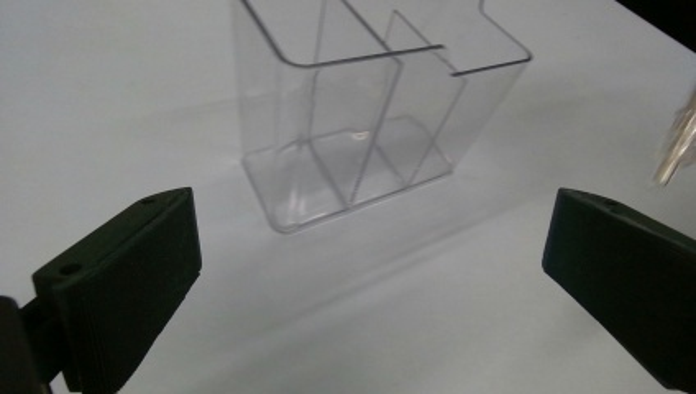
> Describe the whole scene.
Two dark gripper fingers reach in from the left and right sides over a plain, light-coloured surface. Between and beyond them stands an empty, see-through container with dividers inside. Part of a shiny, clear or tan-coloured object shows at the right edge.
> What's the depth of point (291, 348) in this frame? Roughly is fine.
157 mm.
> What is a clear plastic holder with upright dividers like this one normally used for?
It is normally used to keep small items such as pens or other stationery sorted and upright.
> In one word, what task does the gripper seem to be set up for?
Grasping
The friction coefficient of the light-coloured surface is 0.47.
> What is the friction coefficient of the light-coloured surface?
The friction coefficient of the light-coloured surface is 0.47.
